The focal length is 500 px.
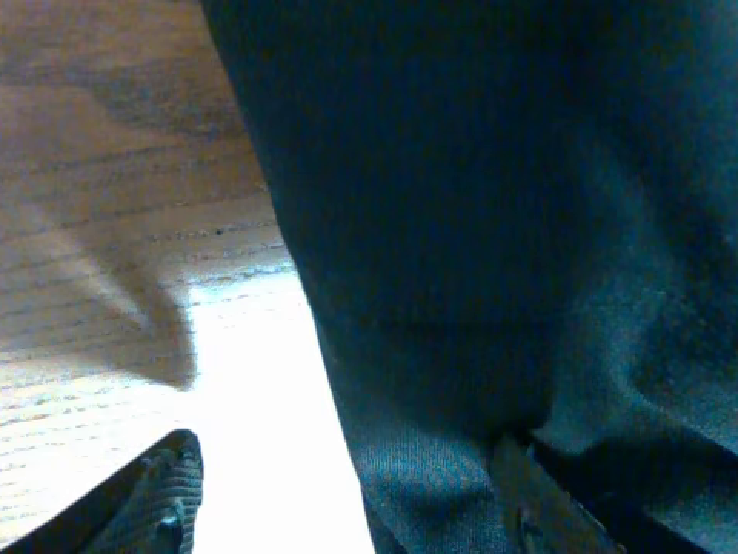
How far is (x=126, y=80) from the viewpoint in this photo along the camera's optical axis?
0.268 ft

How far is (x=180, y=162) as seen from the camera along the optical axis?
89mm

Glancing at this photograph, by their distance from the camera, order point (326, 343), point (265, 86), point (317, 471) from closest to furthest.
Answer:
1. point (265, 86)
2. point (326, 343)
3. point (317, 471)

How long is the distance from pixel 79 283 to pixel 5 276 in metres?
0.012

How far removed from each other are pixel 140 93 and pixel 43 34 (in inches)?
0.63

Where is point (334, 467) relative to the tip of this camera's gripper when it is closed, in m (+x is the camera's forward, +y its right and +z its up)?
(0.029, -0.004, -0.014)

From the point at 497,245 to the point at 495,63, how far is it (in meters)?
0.031

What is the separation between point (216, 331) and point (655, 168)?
8.8 cm

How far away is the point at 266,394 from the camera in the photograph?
112 millimetres

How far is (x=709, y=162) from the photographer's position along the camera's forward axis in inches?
3.35

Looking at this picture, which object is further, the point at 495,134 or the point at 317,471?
the point at 317,471

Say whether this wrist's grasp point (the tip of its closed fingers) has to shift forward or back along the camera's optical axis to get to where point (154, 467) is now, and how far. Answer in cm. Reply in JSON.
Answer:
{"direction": "back", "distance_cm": 2.1}

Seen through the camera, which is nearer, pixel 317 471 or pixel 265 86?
pixel 265 86

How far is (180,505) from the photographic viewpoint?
0.083m

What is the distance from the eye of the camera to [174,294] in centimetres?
9.7

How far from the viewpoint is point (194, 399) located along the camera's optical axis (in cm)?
10.7

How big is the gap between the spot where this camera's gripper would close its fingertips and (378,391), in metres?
0.014

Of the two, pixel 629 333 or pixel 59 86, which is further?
pixel 629 333

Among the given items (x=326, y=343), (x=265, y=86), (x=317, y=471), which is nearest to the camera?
(x=265, y=86)

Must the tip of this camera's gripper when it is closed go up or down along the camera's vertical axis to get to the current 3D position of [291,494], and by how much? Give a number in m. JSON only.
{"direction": "down", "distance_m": 0.021}

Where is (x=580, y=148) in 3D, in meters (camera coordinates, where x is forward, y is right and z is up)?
(0.087, 0.036, 0.022)

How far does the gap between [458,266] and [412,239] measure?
0.010m

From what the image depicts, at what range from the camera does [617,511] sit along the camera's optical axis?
6.3 cm

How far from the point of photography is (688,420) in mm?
106

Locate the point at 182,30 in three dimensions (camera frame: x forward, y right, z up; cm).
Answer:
(8.1, -3.1, 4.1)

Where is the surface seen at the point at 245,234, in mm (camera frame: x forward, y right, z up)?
(97, -24, 8)

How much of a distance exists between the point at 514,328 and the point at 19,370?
0.098 metres
